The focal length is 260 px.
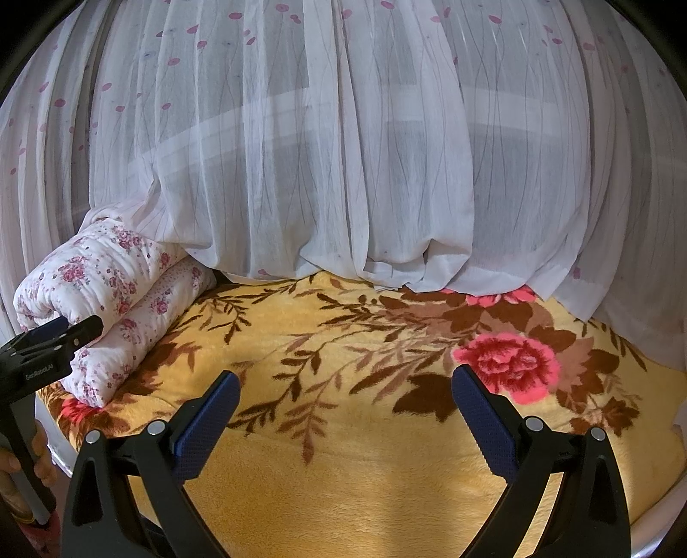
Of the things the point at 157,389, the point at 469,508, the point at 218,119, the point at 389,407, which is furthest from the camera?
the point at 218,119

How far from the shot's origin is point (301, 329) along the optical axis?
0.536 metres

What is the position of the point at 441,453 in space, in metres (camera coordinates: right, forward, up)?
(0.116, 0.265, -0.189)

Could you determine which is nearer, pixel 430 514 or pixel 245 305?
pixel 430 514

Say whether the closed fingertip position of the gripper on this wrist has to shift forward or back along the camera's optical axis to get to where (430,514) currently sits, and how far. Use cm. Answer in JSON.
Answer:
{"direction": "forward", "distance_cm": 5.9}

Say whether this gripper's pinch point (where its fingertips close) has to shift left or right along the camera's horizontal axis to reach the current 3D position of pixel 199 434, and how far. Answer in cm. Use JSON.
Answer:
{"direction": "left", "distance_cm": 5.0}

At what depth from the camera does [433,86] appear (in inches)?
15.56

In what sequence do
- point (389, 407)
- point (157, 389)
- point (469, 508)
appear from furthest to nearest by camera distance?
1. point (157, 389)
2. point (389, 407)
3. point (469, 508)

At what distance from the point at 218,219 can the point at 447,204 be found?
1.742 ft

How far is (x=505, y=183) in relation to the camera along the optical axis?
47.8 centimetres

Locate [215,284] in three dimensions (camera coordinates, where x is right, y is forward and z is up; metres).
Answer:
(-0.417, 0.770, 0.043)

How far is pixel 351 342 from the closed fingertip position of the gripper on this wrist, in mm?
359

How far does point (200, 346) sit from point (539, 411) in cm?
62.5

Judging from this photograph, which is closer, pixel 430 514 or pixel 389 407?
pixel 430 514

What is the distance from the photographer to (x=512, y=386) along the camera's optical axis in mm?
336

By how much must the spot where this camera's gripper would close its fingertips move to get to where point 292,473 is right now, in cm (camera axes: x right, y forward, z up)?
(-6.3, 12.2, -16.6)

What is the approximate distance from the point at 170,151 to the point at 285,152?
310mm

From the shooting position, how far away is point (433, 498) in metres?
0.206

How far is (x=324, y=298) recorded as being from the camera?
0.631 m

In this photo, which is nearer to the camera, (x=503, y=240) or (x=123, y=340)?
(x=123, y=340)

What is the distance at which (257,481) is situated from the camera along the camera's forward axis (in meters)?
0.238

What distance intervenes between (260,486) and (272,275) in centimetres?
55.2

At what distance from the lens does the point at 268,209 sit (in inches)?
22.47

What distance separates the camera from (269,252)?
652 millimetres

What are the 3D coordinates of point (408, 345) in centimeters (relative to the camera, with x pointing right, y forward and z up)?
(11.3, 45.9, -8.6)

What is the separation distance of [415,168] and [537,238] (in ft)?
1.093

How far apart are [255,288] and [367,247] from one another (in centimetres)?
35.3
